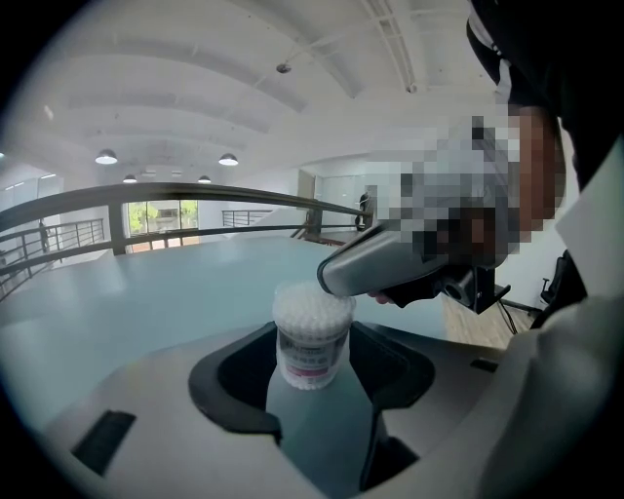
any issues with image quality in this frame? Strong fisheye distortion with dark corners, and a patch on the right is pixelated.
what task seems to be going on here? Gripping a small clear container
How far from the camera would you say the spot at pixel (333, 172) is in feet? 15.0 feet
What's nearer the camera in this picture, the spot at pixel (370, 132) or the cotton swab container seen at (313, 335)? the cotton swab container seen at (313, 335)
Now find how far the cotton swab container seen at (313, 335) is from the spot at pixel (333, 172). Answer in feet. 17.4 feet
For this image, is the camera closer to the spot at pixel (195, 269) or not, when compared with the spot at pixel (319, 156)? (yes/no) yes
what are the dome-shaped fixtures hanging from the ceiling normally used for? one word Lighting
